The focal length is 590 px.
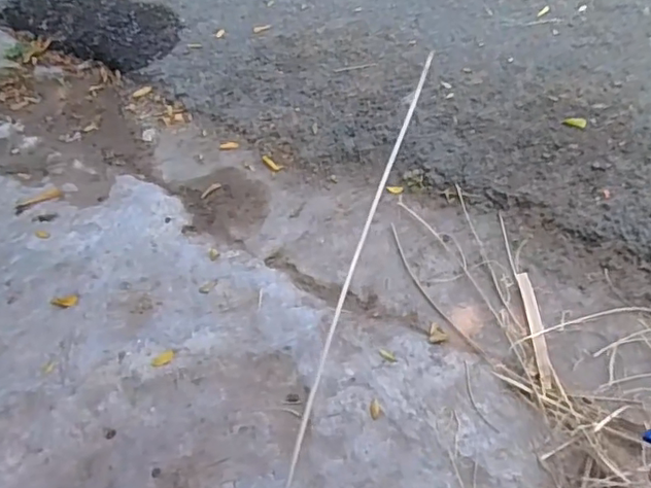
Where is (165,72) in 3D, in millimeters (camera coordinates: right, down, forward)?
(-523, -560, 1920)

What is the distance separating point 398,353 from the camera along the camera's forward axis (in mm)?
1173

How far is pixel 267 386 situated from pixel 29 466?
0.443 meters

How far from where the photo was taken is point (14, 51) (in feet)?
6.920

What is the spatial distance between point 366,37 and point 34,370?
136.8 cm

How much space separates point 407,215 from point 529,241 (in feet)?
0.945

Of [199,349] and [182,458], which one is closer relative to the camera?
[182,458]

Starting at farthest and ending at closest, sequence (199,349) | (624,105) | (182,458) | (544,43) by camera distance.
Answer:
1. (544,43)
2. (624,105)
3. (199,349)
4. (182,458)

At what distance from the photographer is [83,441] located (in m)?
1.078

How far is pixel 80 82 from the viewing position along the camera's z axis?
2024 mm

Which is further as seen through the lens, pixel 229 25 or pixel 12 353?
pixel 229 25

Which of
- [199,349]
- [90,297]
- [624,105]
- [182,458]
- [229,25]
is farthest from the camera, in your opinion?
[229,25]

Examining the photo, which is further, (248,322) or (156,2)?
(156,2)

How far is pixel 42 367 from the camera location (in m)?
1.196

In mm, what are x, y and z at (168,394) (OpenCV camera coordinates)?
(-307, 295, 1147)

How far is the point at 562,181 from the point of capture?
1.368 m

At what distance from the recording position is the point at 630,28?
1.814 m

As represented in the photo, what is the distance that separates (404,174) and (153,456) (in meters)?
0.869

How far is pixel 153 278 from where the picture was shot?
136.8 cm

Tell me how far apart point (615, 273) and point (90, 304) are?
1140mm

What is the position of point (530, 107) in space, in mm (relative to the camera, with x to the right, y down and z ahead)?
(544, -361, 1556)

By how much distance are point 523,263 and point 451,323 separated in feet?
0.752

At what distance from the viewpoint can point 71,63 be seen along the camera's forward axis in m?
2.071
